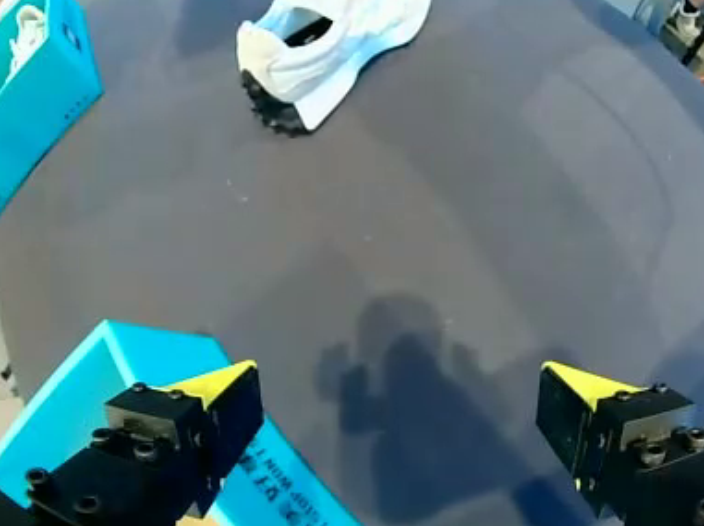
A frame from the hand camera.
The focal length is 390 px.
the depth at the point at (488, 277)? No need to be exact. 13 inches
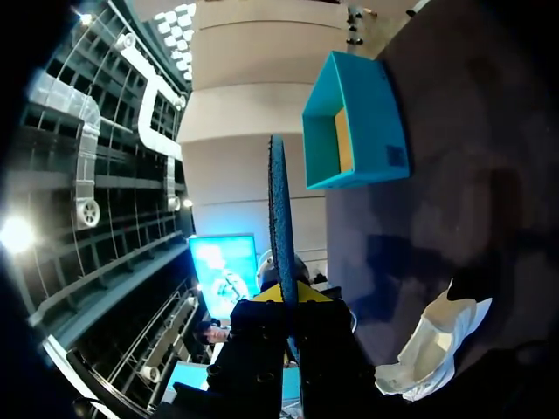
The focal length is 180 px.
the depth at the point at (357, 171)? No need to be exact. 12 inches
